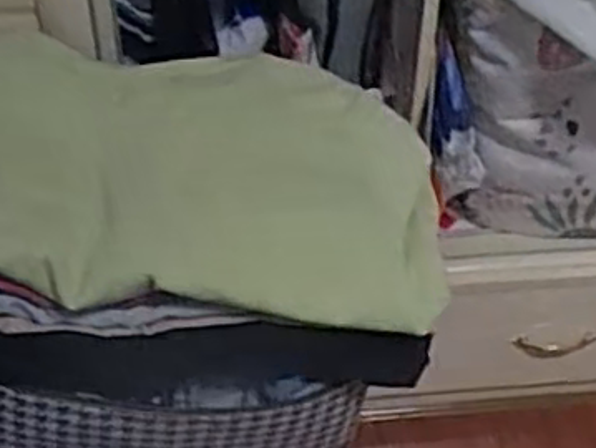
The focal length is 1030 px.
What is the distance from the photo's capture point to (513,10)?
113.9 centimetres

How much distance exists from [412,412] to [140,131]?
0.77 meters

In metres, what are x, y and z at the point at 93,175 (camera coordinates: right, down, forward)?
(-0.186, -0.045, 0.939)

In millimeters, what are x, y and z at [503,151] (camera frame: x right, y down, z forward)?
(260, -91, 1319)

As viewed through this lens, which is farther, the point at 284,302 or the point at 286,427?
the point at 286,427

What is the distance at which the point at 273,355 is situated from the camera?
0.92 m

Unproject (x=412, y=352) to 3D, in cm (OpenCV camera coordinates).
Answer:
(10.2, 11.5, 92.0)

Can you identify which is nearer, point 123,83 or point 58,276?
point 58,276

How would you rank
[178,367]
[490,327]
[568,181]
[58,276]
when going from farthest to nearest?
[490,327] > [568,181] > [178,367] > [58,276]

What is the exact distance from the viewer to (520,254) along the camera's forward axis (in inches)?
54.66

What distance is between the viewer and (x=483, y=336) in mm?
1443

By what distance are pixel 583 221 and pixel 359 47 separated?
374 millimetres

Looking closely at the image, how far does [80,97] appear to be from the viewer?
991mm

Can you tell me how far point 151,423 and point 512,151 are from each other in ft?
1.99

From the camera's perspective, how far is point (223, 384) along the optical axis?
3.193 feet

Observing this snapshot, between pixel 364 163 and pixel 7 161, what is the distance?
32.7 centimetres

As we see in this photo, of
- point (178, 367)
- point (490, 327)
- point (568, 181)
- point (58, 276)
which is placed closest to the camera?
point (58, 276)

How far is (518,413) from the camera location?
154.4 cm

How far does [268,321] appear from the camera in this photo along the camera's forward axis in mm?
893

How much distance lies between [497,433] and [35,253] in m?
0.91

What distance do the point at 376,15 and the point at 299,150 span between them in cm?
45.2

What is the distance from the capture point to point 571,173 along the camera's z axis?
130.0 centimetres
